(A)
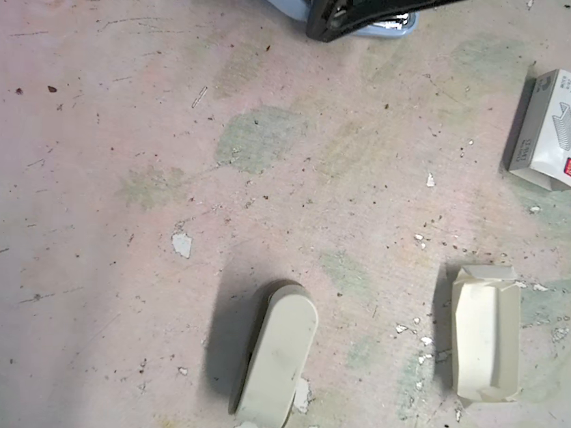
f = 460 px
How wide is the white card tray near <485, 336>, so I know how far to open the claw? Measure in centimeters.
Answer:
3.8
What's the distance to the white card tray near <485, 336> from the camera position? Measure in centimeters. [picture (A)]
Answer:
24.5
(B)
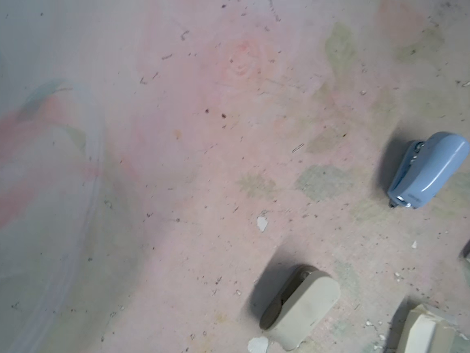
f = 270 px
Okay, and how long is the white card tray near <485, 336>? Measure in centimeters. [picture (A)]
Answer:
6.8
